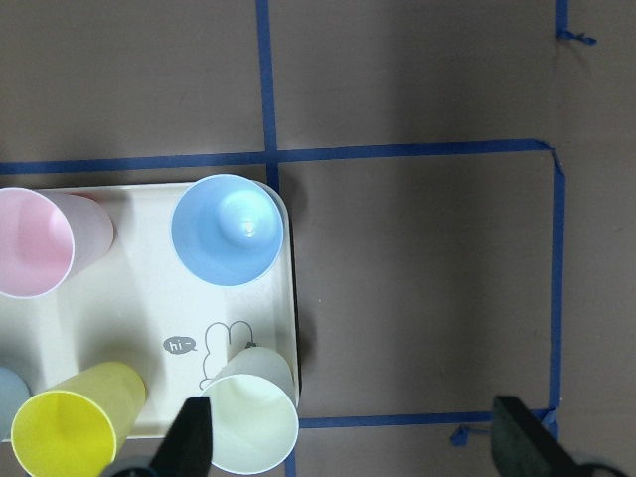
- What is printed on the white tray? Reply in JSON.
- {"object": "white tray", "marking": "cartoon outline with a grey speech bubble saying 'hi'"}
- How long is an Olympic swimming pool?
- An Olympic swimming pool is 50 metres long.
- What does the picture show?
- Several pastel and yellow cups sit on and around a white tray, on a grey-brown surface marked with blue tape, with dark gripper fingers at the bottom edge.
- Can you tell how far the pale green cup at (x=253, y=423) is from the camera? Use a full sentence.
- The pale green cup at (x=253, y=423) lies at roughly 0.388 m from the camera.
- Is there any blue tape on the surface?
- Yes, strips of blue tape run across the surface.
- How far does the point at (x=497, y=341) lie from the point of view of this shot? Use a full sentence.
- The point at (x=497, y=341) sits 0.406 m from the camera.
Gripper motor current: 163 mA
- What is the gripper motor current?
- The gripper motor current is 163 mA.
- How far does the point at (x=490, y=258) lie from the point of view of this shot? Use a full sentence.
- Relative to the camera, the point at (x=490, y=258) sits at a depth of 0.396 m.
